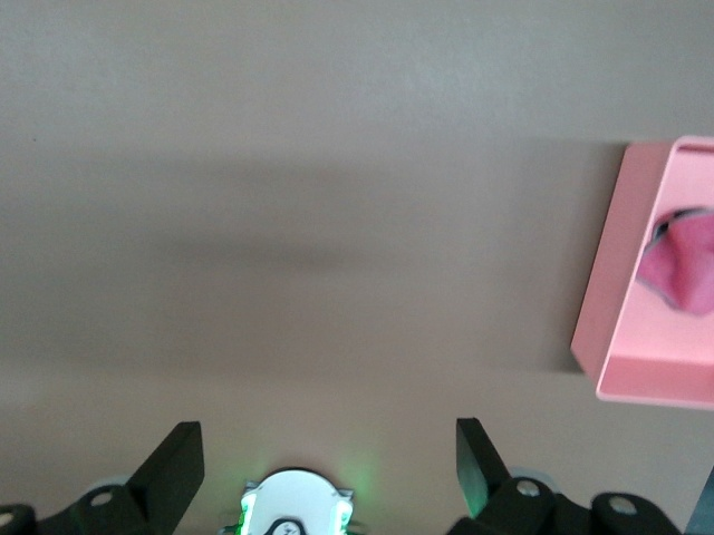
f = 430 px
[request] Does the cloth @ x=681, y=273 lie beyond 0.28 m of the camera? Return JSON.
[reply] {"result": true}
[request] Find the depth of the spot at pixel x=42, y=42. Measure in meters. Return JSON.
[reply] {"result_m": 0.52}
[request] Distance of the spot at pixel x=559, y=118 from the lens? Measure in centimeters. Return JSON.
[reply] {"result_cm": 53}
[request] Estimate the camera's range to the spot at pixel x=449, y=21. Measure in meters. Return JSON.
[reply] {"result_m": 0.50}
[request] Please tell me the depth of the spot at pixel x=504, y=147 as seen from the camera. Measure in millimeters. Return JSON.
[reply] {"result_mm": 545}
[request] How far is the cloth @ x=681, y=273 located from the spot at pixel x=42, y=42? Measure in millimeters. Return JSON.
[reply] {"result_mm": 851}
